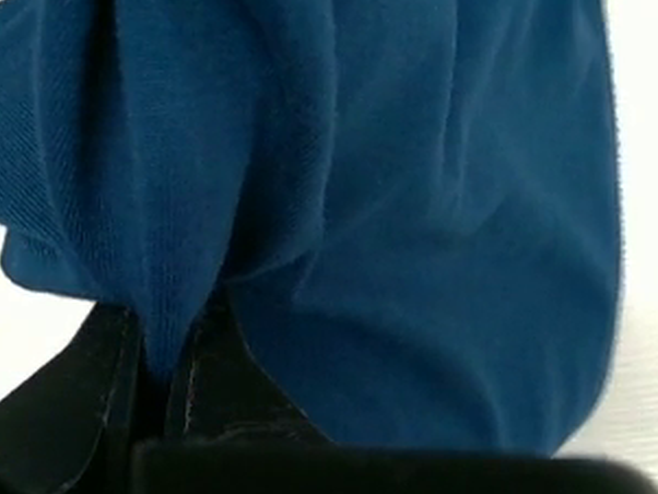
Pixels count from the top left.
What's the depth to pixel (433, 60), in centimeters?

18 centimeters

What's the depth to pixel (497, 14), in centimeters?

23 centimeters

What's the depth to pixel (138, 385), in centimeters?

10 centimeters

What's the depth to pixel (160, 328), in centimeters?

11 centimeters

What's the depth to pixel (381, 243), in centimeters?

19 centimeters

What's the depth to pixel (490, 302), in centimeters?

24 centimeters

